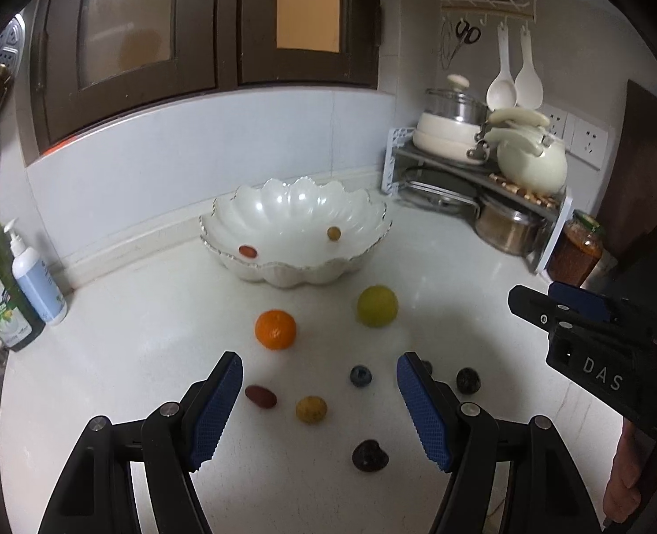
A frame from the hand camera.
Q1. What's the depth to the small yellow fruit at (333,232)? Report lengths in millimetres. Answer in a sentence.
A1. Relative to the camera, the small yellow fruit at (333,232) sits at a depth of 438 mm.

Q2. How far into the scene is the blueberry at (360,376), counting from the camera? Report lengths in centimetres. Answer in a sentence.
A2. From the viewpoint of this photo, the blueberry at (360,376) is 24.7 cm away.

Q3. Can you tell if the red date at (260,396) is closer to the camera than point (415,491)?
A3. nope

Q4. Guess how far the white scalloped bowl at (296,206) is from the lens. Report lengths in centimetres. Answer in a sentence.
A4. The depth of the white scalloped bowl at (296,206) is 50.1 cm.

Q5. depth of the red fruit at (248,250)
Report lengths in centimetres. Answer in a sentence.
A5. Along the camera's viewing axis, the red fruit at (248,250) is 39.5 cm out.

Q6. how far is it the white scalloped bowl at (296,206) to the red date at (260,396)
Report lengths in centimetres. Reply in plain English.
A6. Straight-line distance, the white scalloped bowl at (296,206) to the red date at (260,396): 36.2 cm.

